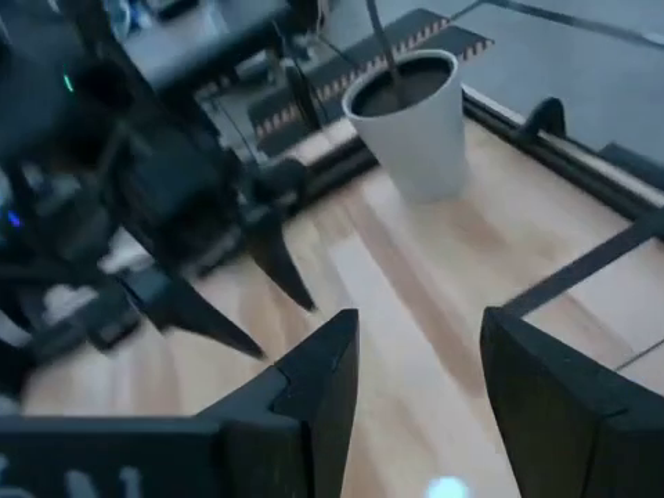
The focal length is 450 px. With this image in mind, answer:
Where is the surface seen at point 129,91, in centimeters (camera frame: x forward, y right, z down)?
(31.2, -13.3, -10.4)

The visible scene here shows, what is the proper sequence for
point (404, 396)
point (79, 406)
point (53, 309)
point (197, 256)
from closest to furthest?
1. point (197, 256)
2. point (404, 396)
3. point (79, 406)
4. point (53, 309)

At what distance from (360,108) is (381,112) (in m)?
0.03

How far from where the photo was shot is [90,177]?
0.31 meters

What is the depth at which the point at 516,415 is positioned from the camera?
8.0 cm

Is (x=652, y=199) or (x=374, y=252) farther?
(x=374, y=252)

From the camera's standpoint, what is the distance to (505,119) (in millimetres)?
574

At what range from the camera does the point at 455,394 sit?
14.60 inches

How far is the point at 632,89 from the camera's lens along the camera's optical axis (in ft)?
5.71

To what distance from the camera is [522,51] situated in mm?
2300

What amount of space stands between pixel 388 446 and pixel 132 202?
10.56 inches

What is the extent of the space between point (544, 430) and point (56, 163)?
0.30 m

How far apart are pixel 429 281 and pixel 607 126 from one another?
1.64m

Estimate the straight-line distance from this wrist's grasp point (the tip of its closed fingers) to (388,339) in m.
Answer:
0.34

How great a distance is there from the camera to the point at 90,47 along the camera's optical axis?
0.945ft

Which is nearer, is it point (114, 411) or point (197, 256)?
point (197, 256)

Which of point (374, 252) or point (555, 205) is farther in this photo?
point (374, 252)

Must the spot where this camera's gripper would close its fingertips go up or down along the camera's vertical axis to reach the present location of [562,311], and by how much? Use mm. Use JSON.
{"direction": "down", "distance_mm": 36}

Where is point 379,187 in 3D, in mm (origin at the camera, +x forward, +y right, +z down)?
(613, 67, -84)

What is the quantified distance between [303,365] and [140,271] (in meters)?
0.25

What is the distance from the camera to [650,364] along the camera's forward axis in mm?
277

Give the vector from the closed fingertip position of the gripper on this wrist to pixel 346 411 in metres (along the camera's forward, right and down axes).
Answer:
(-0.023, -0.020, 0.011)

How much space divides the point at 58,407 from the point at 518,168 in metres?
0.64

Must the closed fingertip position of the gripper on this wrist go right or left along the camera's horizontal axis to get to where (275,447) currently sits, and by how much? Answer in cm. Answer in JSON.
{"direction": "left", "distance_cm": 2.8}

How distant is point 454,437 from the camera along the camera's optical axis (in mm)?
348

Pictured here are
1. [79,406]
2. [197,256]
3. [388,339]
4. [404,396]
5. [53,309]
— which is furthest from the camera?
[53,309]

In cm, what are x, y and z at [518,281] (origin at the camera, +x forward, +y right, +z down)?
(41.7, 18.0, 3.1)
